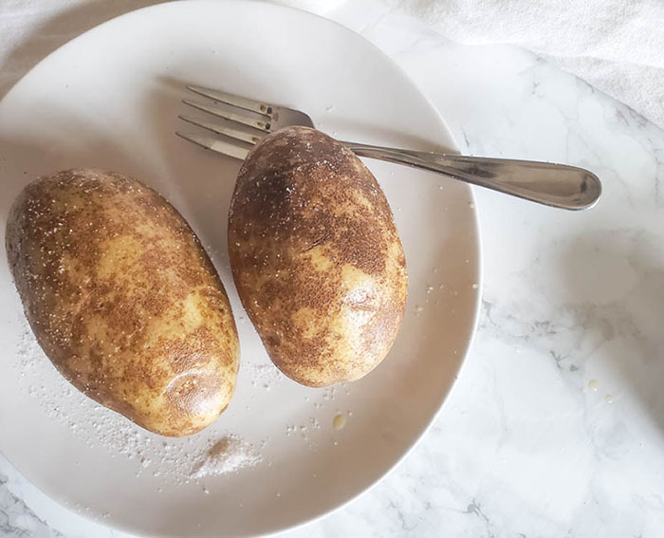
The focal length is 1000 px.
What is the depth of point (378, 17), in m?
0.477
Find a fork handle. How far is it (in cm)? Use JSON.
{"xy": [502, 175], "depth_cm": 44.3}
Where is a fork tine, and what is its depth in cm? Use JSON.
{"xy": [230, 115], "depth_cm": 45.7}
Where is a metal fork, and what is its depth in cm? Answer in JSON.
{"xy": [463, 168], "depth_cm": 44.4}
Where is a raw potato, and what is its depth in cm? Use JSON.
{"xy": [123, 298], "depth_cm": 39.4}
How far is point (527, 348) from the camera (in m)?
0.477
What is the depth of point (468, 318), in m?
0.450
